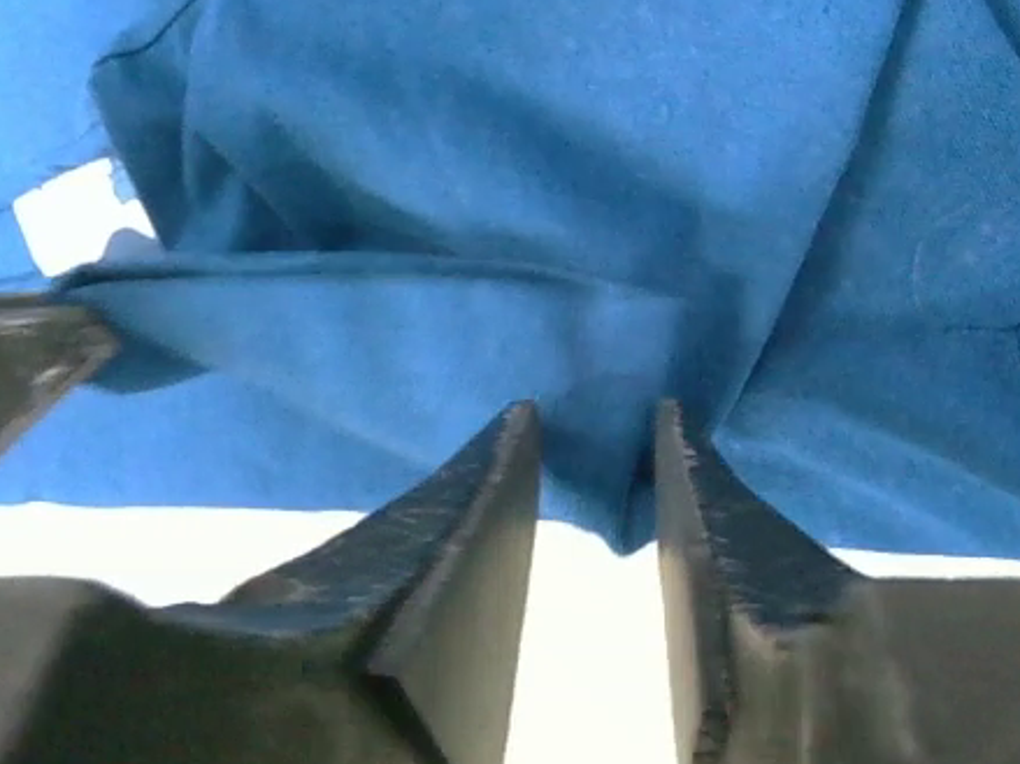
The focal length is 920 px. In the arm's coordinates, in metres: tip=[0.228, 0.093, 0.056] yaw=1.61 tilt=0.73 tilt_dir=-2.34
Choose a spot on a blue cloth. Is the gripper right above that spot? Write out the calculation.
Blue cloth: pixel (884, 112)
Spot straight below the gripper: (644, 388)
Error right in the picture ≈ 0.030 m
Error up in the picture ≈ 0.047 m
Picture right, in the arm's axes = (cos(yaw), sin(yaw)) = (cos(1.61), sin(1.61)) = (-0.039, 0.999)
Picture up, in the arm's axes = (-sin(yaw), cos(yaw)) = (-0.999, -0.039)
Move = error right * picture right + error up * picture up = 0.030 * (-0.039, 0.999) + 0.047 * (-0.999, -0.039) = (-0.048, 0.028) m
New position = tip + move = (0.228, 0.093) + (-0.048, 0.028) = (0.180, 0.121) m
Distance to move = sqrt((-0.048)^2 + 0.028^2) = 0.056 m
Lined up (within 0.02 m)? 0.056 >= 0.02, so no
